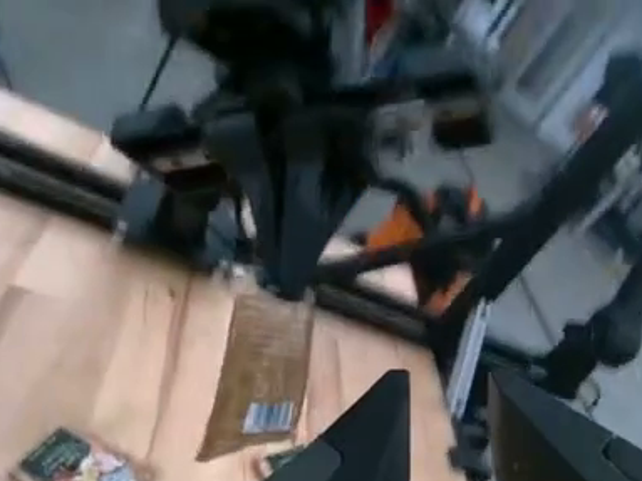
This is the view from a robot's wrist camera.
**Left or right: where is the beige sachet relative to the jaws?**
Left

